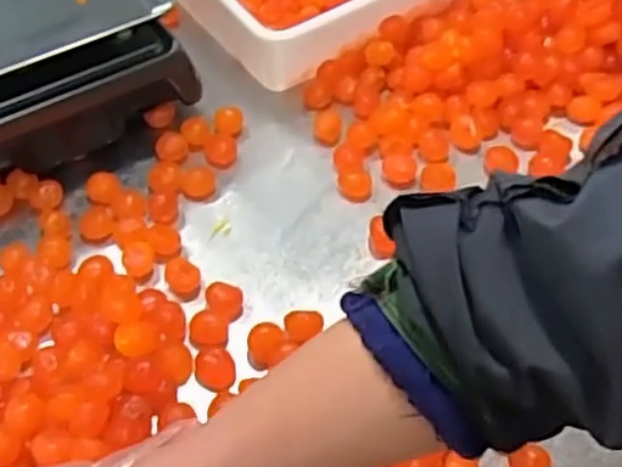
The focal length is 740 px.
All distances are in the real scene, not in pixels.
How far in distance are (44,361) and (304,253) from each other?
0.797 ft

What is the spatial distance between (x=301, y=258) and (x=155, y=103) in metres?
0.204

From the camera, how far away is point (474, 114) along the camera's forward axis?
0.765 meters

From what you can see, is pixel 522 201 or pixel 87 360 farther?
pixel 87 360

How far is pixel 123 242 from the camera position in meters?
0.634

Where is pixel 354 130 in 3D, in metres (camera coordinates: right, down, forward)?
(0.040, -0.099, 0.735)

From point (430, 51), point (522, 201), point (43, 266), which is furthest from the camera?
point (430, 51)

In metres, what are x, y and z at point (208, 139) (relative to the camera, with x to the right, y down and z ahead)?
(-0.101, -0.092, 0.721)

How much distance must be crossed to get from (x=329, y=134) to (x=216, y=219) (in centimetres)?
14.7

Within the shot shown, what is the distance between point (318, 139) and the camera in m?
0.742

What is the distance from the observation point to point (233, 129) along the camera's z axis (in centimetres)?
73.0

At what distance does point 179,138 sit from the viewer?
707mm

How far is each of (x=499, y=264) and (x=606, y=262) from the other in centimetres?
5.2

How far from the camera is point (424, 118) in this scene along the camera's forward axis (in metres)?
0.748

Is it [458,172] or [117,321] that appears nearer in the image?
[117,321]

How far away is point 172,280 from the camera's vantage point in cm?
61.1

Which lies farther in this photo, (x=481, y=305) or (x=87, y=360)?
(x=87, y=360)

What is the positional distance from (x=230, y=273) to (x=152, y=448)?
0.273 meters

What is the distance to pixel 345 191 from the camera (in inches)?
27.80

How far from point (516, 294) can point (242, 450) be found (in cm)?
14.4

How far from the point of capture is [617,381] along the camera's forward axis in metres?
0.290

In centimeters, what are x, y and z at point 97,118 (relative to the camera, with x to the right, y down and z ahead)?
(-19.4, -10.5, 65.7)

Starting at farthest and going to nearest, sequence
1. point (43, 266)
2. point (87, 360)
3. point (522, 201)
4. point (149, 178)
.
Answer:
point (149, 178) > point (43, 266) > point (87, 360) > point (522, 201)
